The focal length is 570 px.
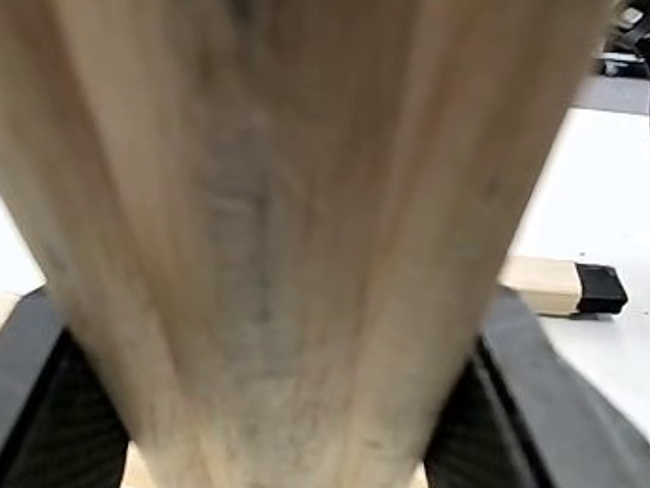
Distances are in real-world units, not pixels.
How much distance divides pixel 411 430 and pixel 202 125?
0.050 m

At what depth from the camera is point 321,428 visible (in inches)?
2.76

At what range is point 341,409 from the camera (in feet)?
0.222

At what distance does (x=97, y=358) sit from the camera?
65mm

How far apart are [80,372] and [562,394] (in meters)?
0.053

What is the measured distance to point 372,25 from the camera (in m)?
0.038

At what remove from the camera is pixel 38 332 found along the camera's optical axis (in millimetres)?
65

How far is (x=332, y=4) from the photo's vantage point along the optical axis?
3.6cm

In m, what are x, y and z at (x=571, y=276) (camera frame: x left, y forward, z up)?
(-0.144, 0.359, -0.018)

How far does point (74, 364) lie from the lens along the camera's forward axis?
0.210 feet

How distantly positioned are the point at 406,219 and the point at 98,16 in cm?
3.0

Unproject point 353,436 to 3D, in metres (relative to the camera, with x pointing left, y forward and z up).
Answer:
(-0.003, 0.072, -0.023)

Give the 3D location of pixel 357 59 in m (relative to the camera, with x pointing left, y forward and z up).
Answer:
(-0.002, 0.039, 0.013)

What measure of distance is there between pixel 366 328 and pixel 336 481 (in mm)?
31

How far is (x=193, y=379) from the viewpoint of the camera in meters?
0.065

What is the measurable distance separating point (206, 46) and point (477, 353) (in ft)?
0.157

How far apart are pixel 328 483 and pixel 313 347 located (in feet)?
0.098

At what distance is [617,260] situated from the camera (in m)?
0.424
